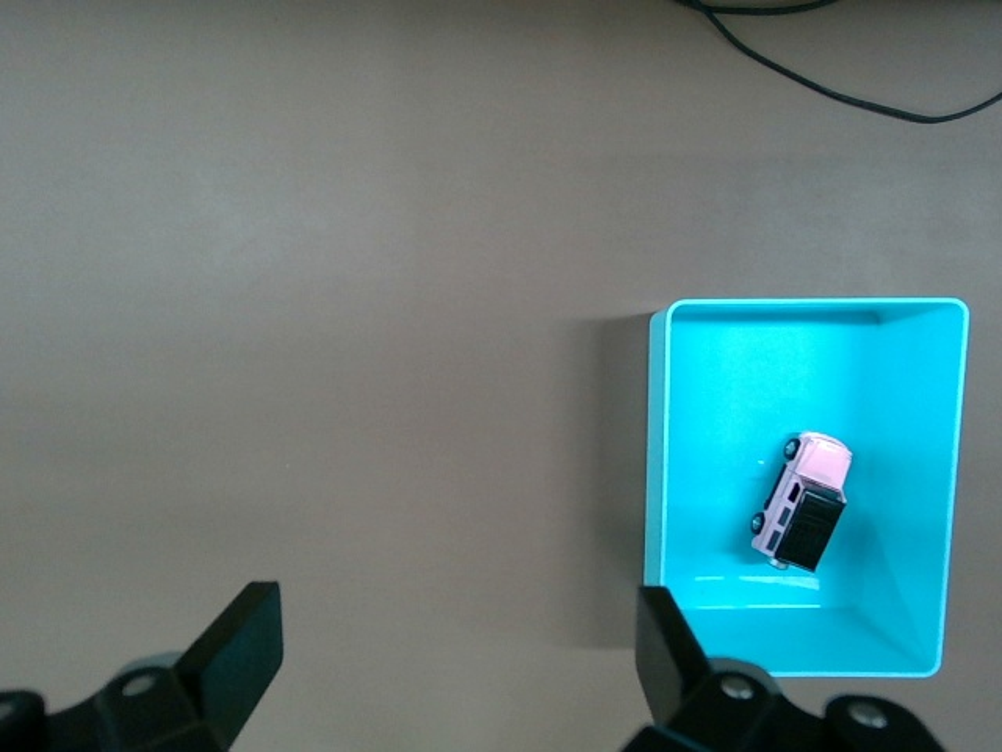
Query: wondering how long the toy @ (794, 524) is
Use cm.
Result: 12.2
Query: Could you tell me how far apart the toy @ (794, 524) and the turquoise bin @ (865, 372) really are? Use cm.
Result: 15.2
